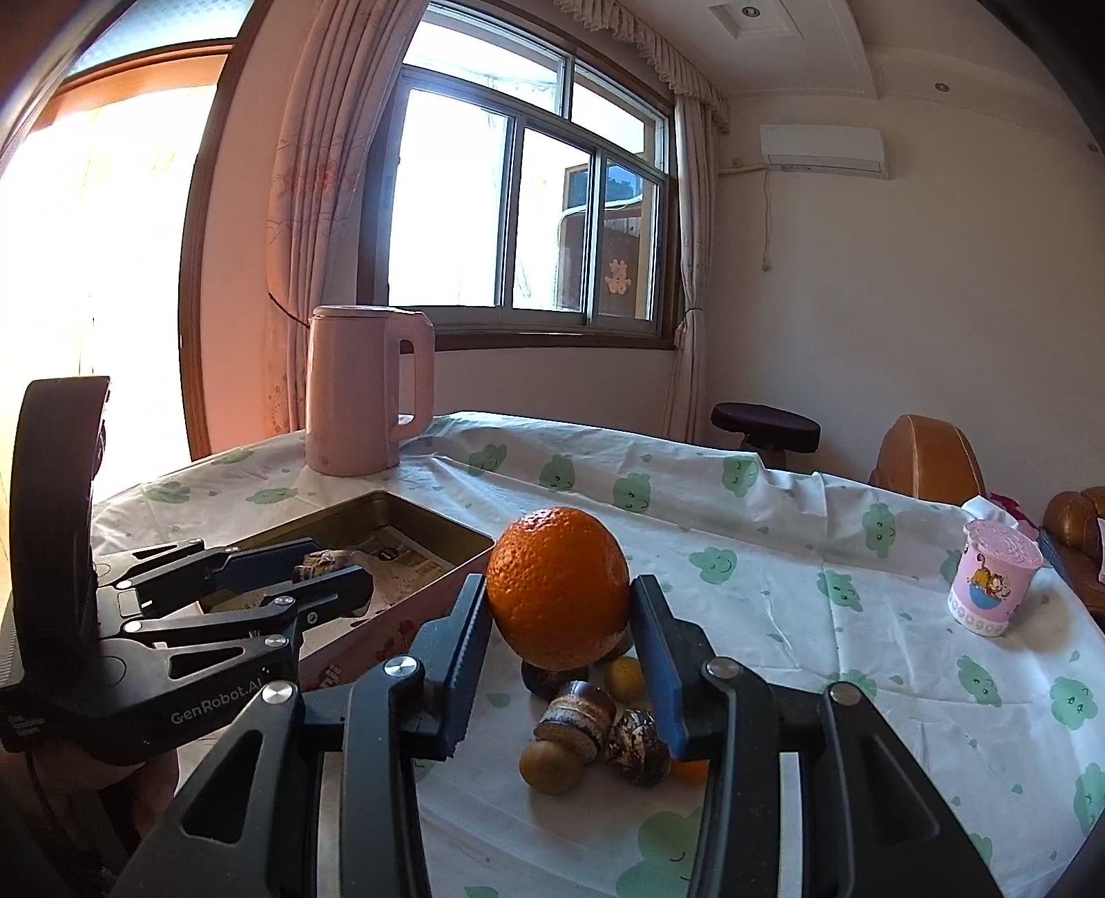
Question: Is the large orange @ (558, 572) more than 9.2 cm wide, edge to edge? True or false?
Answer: false

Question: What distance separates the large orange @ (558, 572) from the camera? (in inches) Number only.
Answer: 4.0

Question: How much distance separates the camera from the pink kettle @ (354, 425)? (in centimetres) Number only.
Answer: 48.9

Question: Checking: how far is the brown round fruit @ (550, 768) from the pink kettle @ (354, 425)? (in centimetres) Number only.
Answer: 46.1

